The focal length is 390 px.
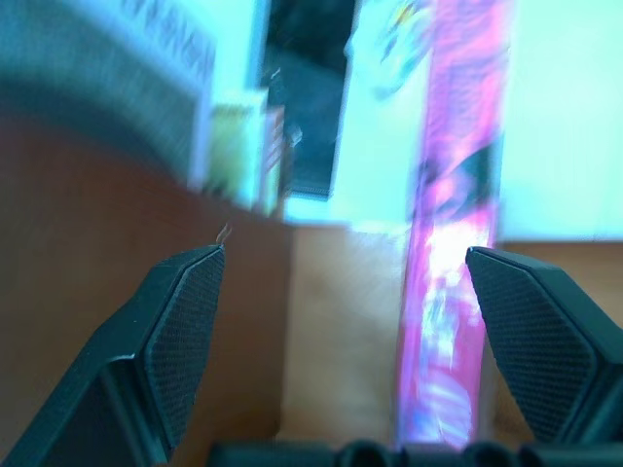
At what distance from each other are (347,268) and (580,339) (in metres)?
0.234

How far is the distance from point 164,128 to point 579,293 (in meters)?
0.156

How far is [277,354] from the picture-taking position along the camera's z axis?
0.935 ft

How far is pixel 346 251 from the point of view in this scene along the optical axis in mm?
298

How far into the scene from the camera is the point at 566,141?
308 mm

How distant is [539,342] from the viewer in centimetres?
7.4

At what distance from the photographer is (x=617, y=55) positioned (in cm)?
28.0

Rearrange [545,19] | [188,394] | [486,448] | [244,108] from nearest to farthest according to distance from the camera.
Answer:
[486,448]
[188,394]
[244,108]
[545,19]

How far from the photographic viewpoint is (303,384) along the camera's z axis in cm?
29.9

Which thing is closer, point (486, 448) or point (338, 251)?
point (486, 448)

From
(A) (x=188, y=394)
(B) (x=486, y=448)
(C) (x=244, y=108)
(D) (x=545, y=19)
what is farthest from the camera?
(D) (x=545, y=19)

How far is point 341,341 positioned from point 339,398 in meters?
0.044

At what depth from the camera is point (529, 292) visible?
0.078 meters

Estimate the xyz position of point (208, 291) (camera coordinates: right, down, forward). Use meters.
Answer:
(-0.025, 0.014, 0.094)

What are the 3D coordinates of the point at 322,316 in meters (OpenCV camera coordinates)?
(0.009, 0.064, 0.300)

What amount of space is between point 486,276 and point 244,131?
204 millimetres

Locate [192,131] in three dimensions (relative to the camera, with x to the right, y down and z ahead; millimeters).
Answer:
(-55, -48, 179)

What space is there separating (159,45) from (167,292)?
125mm

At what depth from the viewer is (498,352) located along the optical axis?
89 mm

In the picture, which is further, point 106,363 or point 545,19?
point 545,19

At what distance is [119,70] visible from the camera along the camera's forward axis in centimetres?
14.0

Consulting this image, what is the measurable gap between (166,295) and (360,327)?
0.239 metres
